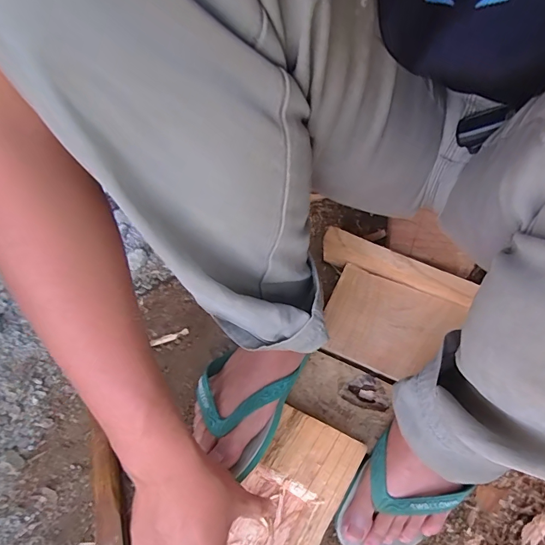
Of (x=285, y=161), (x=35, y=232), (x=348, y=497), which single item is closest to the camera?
(x=285, y=161)

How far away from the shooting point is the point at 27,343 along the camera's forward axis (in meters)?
0.549

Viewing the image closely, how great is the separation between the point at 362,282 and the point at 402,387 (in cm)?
24.8

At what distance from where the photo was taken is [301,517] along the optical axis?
41.8 cm

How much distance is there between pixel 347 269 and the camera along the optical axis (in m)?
0.570

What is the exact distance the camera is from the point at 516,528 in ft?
1.259

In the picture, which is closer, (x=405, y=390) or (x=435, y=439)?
(x=435, y=439)

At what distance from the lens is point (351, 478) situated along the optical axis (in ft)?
1.353

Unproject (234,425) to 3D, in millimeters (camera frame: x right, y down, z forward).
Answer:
(-38, 162, 410)

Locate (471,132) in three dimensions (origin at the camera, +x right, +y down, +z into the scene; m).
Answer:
(0.165, -0.111, 0.335)

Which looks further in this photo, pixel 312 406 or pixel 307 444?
pixel 312 406

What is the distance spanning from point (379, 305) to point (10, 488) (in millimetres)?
492

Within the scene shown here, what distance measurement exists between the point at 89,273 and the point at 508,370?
0.263m

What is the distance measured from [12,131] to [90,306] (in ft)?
0.360

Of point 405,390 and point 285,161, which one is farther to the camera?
point 405,390

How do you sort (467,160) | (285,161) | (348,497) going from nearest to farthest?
1. (285,161)
2. (467,160)
3. (348,497)

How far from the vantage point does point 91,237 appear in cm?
29.6

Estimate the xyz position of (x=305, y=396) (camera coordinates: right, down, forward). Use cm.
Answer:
(4.5, 16.2, 49.8)

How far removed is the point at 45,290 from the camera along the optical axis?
27.4cm

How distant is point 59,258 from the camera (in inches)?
11.06

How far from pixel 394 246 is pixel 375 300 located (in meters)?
0.084

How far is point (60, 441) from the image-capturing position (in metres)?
0.497

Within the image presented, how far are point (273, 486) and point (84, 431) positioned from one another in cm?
24.3
